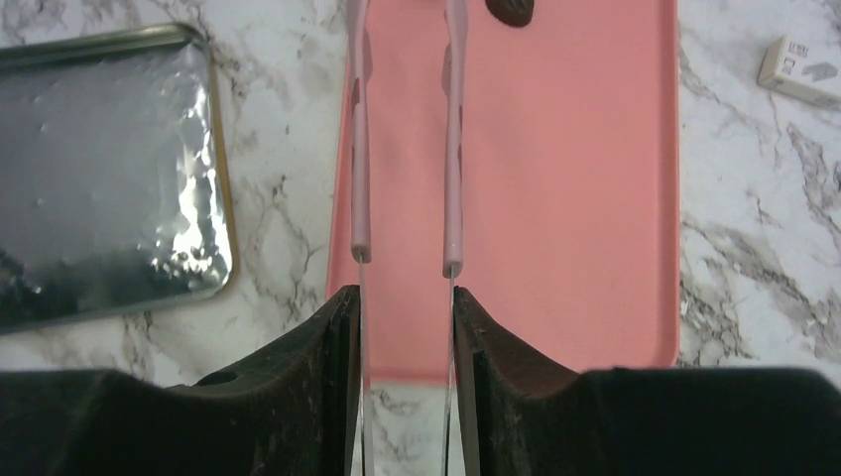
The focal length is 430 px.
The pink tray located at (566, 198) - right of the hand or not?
yes
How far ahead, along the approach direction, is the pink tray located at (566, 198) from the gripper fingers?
12.3 cm
